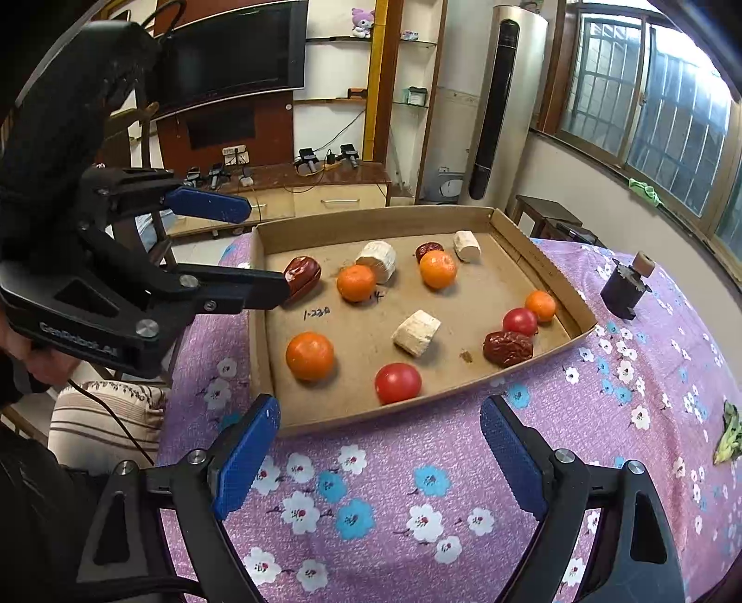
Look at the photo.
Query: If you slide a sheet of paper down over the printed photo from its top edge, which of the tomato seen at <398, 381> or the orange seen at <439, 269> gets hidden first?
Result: the orange
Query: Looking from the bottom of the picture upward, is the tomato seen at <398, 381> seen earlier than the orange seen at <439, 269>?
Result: yes
